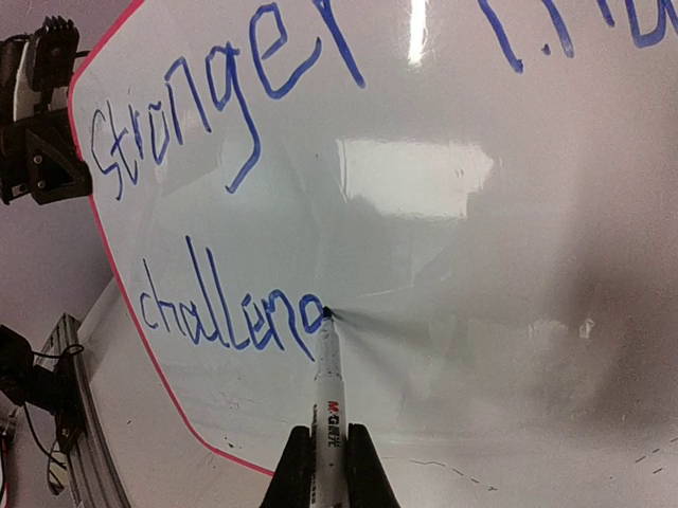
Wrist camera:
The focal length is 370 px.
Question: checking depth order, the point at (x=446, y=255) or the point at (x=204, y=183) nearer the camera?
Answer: point at (x=446, y=255)

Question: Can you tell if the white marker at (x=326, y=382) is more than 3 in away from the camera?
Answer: yes

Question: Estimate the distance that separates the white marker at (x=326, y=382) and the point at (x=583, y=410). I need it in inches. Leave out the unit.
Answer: 3.7

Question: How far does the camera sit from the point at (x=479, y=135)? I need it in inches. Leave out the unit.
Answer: 3.6

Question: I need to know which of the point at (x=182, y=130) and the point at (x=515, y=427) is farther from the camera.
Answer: point at (x=182, y=130)

